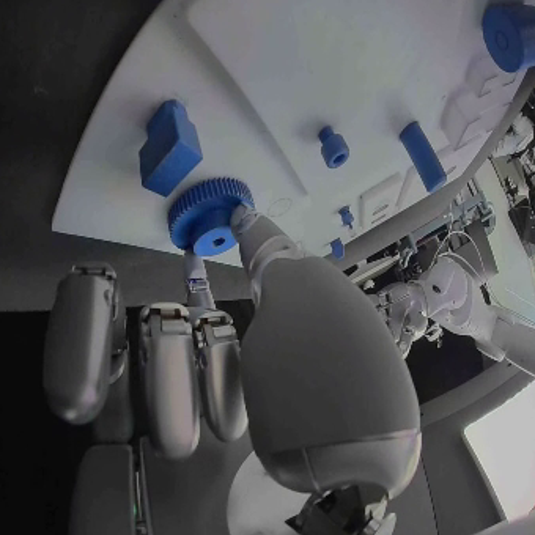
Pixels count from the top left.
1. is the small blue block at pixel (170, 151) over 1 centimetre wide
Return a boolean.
true
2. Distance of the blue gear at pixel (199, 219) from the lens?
12.3 centimetres
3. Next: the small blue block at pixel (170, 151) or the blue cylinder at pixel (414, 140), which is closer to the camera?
the small blue block
